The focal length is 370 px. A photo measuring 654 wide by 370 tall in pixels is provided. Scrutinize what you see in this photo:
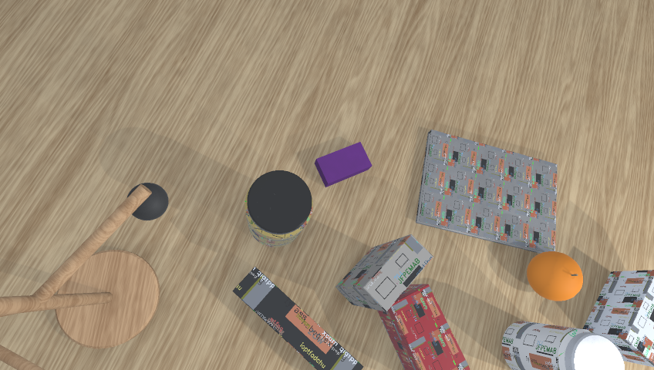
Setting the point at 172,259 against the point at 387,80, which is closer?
the point at 172,259

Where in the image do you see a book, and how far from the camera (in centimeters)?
(488,193), 64.6 centimeters

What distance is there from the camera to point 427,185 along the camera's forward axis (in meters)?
0.630

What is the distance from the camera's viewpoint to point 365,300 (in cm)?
45.8

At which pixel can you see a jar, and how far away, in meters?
(278,207), 0.449 meters

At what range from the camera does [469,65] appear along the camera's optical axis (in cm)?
73.0

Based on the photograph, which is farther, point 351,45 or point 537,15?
point 537,15

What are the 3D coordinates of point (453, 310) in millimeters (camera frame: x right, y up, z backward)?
(205, -202, -598)

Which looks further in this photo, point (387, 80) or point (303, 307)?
point (387, 80)

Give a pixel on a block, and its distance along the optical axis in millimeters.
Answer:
(342, 164), 605 millimeters

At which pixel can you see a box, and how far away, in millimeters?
(385,273), 426 millimeters

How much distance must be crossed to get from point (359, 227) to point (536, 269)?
0.954ft

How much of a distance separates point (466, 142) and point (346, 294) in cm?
34.9

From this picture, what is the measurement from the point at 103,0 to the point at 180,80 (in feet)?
0.648

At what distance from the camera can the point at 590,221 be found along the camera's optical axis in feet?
2.246

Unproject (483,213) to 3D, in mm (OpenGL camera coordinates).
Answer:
(269, -48, -635)

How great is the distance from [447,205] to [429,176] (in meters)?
0.058

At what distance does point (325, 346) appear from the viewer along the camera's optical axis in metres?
0.513

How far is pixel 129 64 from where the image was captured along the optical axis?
0.612m

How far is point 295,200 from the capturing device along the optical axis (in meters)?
0.455

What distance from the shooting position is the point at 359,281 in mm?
458
